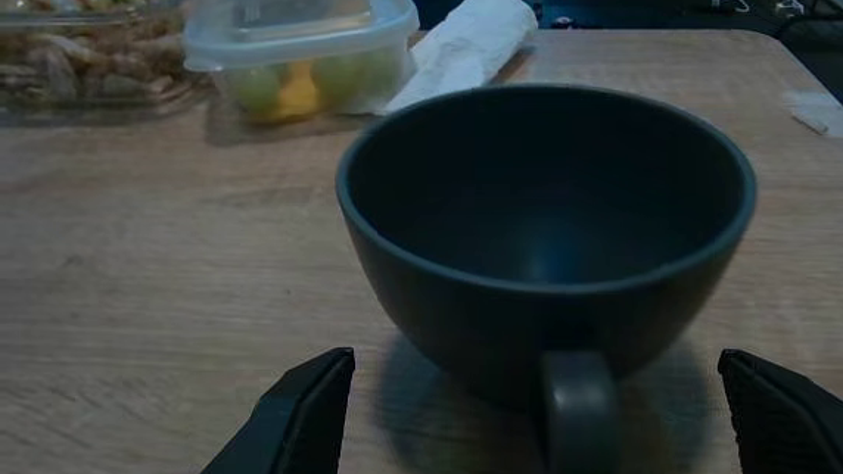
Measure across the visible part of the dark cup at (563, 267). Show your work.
True size ~ 9.2 cm
Edges: (348, 150), (682, 332)
Size in the image = sqrt((682 - 348)**2 + (332 - 150)**2) = 380 px
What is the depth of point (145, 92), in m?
0.341
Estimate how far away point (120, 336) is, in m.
0.202
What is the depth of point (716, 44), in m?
0.402
